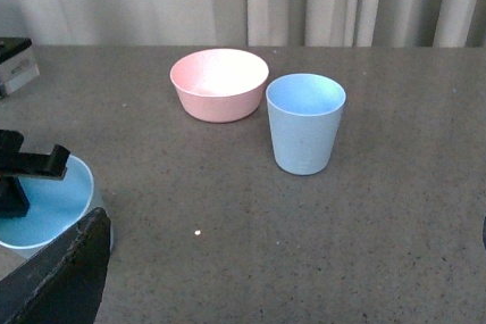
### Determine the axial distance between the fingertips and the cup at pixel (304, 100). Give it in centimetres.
35.5

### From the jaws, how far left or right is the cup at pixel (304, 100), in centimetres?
4.1 to the right

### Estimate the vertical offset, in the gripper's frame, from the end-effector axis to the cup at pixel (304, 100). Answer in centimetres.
15.9 down

